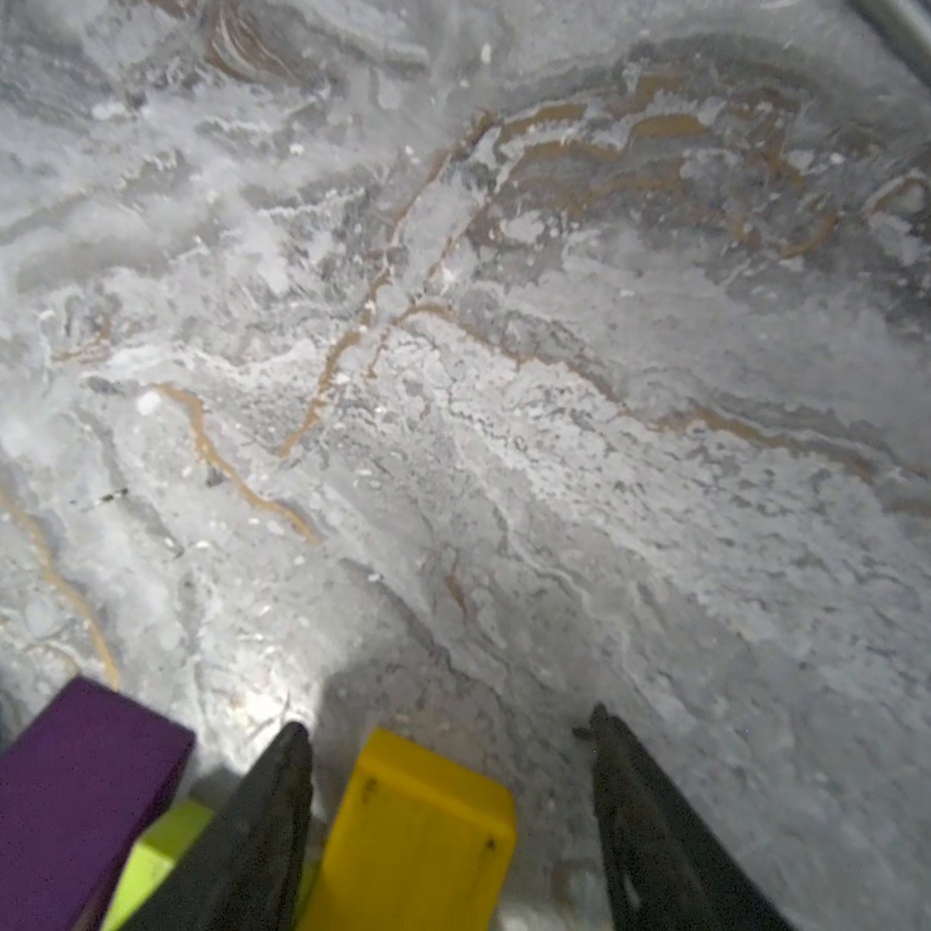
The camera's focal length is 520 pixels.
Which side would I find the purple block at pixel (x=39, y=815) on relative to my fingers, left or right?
left
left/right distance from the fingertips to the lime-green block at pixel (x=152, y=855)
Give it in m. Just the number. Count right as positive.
-0.049
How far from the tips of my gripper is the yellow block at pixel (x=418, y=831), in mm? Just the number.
16
